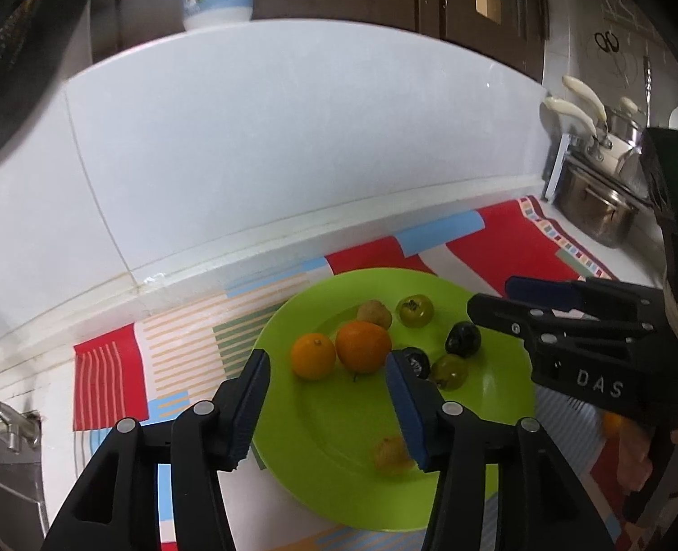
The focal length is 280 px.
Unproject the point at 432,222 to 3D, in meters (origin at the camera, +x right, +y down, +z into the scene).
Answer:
(0.119, -0.067, 0.334)

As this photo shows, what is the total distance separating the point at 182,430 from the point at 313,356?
118 millimetres

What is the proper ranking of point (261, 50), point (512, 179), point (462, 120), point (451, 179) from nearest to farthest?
point (261, 50)
point (462, 120)
point (451, 179)
point (512, 179)

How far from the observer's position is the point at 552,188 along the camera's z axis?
0.439 metres

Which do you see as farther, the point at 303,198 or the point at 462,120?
the point at 462,120

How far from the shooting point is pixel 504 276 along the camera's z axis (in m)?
0.286

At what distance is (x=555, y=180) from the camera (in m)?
0.424

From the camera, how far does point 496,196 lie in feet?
1.244

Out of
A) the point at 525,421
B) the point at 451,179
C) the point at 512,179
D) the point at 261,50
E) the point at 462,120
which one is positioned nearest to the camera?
the point at 525,421

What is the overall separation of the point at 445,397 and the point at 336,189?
0.689 feet

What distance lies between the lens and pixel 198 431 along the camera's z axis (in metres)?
0.061

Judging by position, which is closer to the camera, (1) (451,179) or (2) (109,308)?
(2) (109,308)

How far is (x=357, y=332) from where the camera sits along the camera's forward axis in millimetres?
184

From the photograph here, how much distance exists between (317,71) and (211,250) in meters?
0.184

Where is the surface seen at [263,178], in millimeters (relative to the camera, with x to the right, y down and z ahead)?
(-64, -84, 222)

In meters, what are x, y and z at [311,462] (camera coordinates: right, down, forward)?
(-0.016, 0.113, 0.139)

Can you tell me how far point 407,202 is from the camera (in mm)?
312

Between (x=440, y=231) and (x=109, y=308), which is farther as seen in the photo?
(x=440, y=231)

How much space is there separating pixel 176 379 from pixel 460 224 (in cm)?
37.0

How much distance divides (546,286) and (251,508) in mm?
237

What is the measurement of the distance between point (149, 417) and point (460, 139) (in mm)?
439

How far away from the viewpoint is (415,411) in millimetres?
77

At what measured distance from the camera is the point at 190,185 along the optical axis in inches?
7.55
